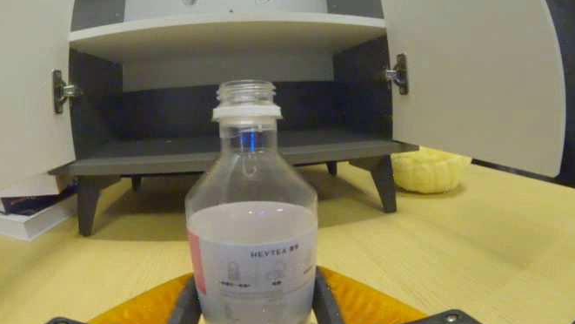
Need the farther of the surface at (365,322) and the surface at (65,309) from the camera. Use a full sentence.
From the camera's viewpoint, the farther of the surface at (365,322) and the surface at (65,309) is the surface at (65,309).
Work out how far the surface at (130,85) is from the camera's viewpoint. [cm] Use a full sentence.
From where the picture was taken, the surface at (130,85) is about 49.8 cm away.
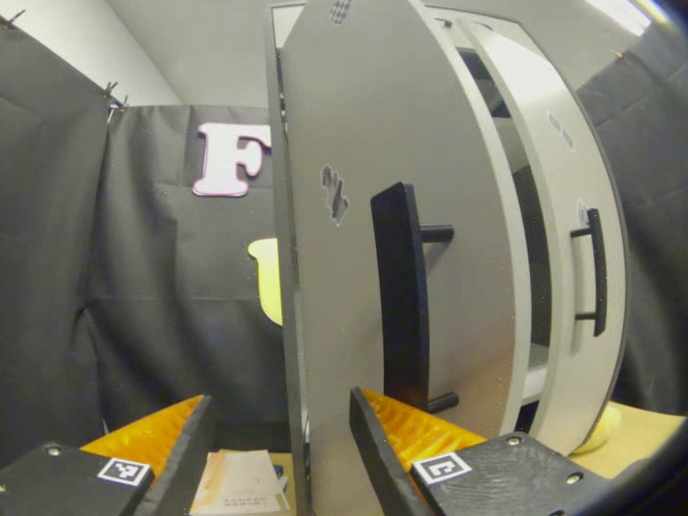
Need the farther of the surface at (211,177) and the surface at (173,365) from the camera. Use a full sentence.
From the camera's viewpoint, the farther of the surface at (211,177) and the surface at (173,365) is the surface at (211,177).
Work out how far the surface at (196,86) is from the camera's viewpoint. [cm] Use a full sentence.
From where the picture was taken, the surface at (196,86) is about 221.6 cm away.
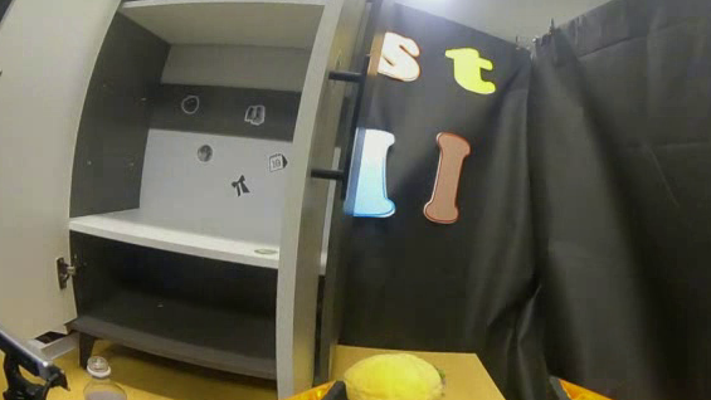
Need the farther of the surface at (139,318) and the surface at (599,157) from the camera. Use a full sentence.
From the camera's viewpoint, the farther of the surface at (139,318) and the surface at (599,157) is the surface at (599,157).
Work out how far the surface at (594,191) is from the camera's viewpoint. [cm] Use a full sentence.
From where the picture was taken, the surface at (594,191) is about 104.6 cm away.
